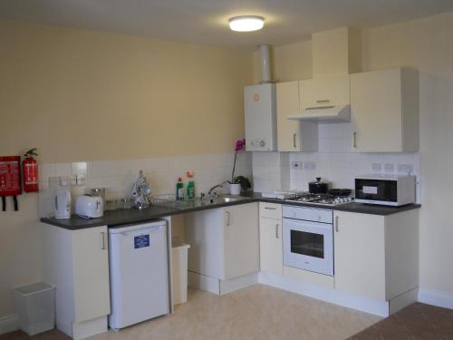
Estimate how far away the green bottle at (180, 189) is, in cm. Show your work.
Opposite edges: (180, 176), (179, 200)
Physical size ≈ 23.6 cm
Size in pixels = √((180 − 179)² + (200 − 176)²) = 24 px
Focal length ≈ 490 px
Depth = focal length × physical size ÷ size in pixels = 490 × 23.6 ÷ 24 = 481.8 cm
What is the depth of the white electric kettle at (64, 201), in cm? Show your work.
Opposite edges: (63, 188), (63, 219)
Physical size ≈ 24.6 cm
Size in pixels = 219 − 188 = 31 px
Depth = focal length × physical size ÷ size in pixels = 490 × 24.6 ÷ 31 = 388.8 cm
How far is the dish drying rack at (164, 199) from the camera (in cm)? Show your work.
Opposite edges: (150, 200), (175, 197)
Physical size ≈ 24.7 cm
Size in pixels = √((175 − 150)² + (200 − 197)²) = 25 px
Depth = focal length × physical size ÷ size in pixels = 490 × 24.7 ÷ 25 = 484.1 cm
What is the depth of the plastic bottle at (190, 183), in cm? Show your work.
Opposite edges: (190, 171), (190, 199)
Physical size ≈ 28.3 cm
Size in pixels = 199 − 171 = 28 px
Depth = focal length × physical size ÷ size in pixels = 490 × 28.3 ÷ 28 = 495.2 cm
